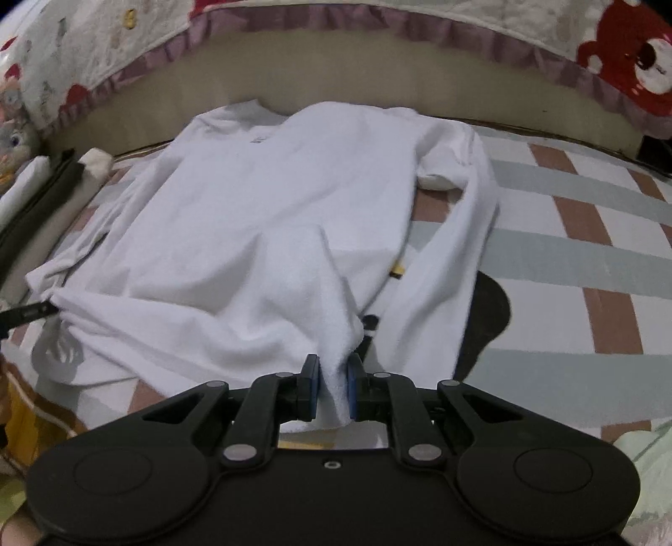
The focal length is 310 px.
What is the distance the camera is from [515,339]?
21.2cm

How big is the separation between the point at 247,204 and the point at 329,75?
263mm

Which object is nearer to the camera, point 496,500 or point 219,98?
point 496,500

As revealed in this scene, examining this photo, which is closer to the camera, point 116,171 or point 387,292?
point 387,292

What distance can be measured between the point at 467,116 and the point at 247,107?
36.2 cm

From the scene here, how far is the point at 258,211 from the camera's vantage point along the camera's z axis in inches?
12.62

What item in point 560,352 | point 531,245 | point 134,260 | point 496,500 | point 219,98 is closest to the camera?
point 496,500

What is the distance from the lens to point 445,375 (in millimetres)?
206

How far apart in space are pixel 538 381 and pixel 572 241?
0.164 metres

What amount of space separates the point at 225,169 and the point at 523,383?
39.6 centimetres

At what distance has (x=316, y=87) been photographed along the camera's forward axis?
0.423 meters

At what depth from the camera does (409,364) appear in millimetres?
214

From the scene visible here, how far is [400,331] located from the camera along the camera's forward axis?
0.219 meters

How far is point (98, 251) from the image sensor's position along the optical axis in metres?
0.340

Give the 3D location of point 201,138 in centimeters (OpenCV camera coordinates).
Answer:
(-22.5, -25.9, 45.7)

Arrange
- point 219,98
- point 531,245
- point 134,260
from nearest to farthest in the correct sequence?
point 531,245
point 134,260
point 219,98

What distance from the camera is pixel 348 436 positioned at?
173mm

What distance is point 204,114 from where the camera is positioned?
474 millimetres

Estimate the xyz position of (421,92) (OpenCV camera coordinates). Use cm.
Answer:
(13.5, -29.8, 39.1)

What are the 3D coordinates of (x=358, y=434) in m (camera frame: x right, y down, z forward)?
(0.016, 0.087, 0.172)

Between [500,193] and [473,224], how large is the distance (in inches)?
3.85

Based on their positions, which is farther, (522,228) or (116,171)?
(116,171)

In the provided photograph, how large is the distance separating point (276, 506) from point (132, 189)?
535 mm
